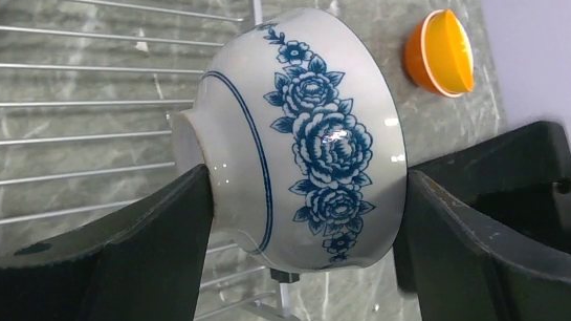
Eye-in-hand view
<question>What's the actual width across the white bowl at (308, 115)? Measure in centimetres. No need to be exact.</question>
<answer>7 centimetres.</answer>
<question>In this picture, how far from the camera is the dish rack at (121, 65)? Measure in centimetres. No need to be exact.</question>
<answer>33 centimetres.</answer>
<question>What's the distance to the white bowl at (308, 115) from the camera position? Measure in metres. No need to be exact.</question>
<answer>0.13 metres.</answer>
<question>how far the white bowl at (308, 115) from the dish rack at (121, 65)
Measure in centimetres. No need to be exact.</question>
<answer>26 centimetres.</answer>
